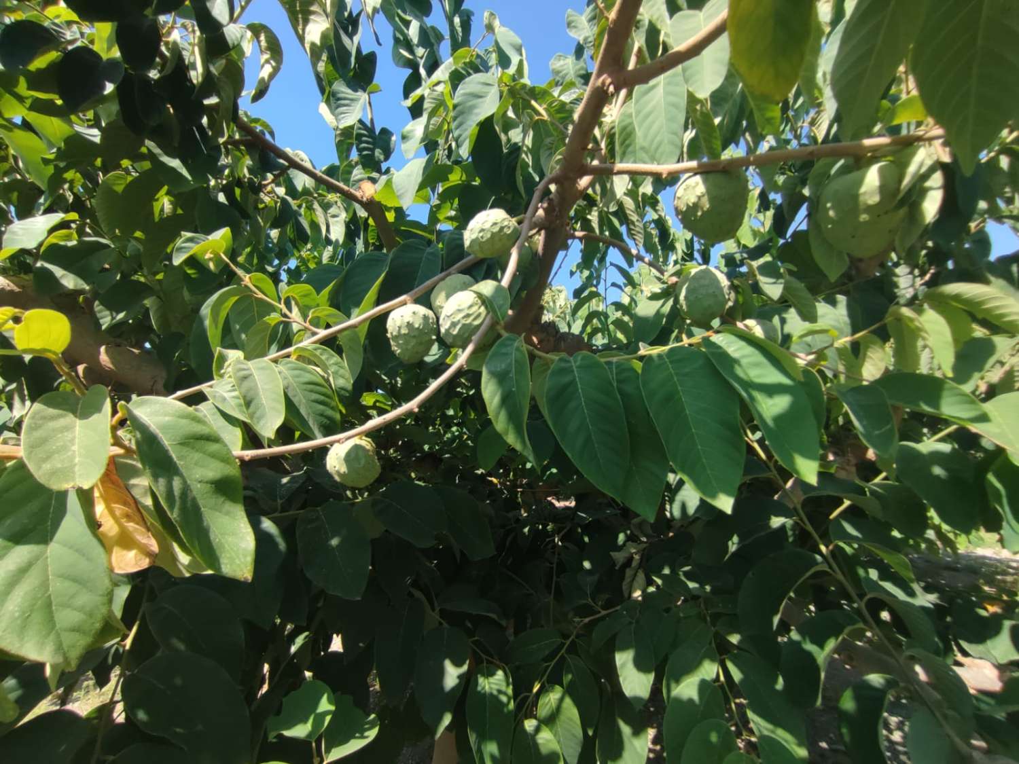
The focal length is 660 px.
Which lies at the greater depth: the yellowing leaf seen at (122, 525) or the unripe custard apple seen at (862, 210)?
the unripe custard apple
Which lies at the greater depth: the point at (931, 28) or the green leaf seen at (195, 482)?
the green leaf seen at (195, 482)
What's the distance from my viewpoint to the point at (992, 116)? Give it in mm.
393 mm
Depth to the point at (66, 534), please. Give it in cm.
41.8 cm
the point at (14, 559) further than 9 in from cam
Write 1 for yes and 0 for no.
1
